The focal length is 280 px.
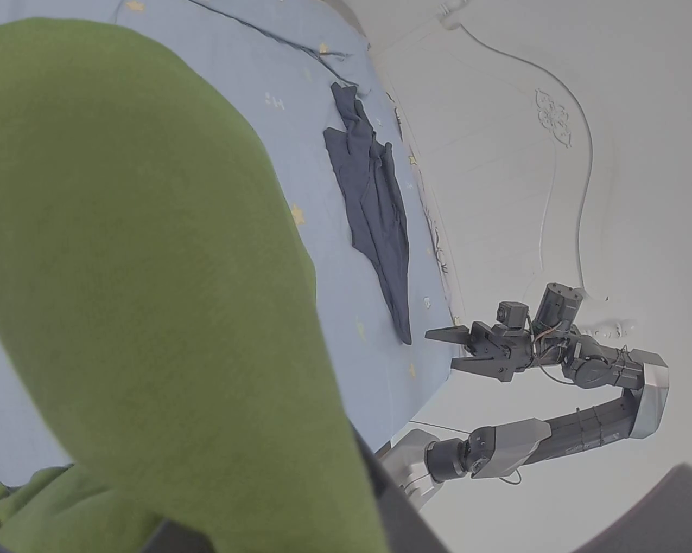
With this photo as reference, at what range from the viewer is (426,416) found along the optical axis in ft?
3.638

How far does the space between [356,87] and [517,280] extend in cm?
81.3

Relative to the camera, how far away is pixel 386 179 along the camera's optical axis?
2.506 feet

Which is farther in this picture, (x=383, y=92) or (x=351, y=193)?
(x=383, y=92)

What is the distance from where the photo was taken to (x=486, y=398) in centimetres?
97.2

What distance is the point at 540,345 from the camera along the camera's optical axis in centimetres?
37.1

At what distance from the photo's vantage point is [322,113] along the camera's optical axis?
1.986ft

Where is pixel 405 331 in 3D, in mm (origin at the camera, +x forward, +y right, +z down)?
(634, 135, 123)

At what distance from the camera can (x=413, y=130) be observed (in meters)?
1.084

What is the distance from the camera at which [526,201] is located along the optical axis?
856mm

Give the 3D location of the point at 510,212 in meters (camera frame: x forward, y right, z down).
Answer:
(0.891, 0.564, -0.204)

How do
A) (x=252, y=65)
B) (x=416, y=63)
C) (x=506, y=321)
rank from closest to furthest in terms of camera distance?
(x=506, y=321) → (x=252, y=65) → (x=416, y=63)

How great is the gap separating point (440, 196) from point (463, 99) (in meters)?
0.398

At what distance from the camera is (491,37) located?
84.9cm

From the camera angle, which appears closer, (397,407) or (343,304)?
(343,304)

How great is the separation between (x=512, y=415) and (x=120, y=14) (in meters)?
1.466

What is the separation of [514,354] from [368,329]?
0.266m

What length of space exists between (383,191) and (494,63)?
766 millimetres

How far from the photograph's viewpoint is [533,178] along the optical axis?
0.837 m

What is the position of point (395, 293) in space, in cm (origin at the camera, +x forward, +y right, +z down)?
(62.3, 10.9, 3.8)

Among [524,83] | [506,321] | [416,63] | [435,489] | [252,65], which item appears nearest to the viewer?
[506,321]

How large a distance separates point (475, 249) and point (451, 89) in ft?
2.089
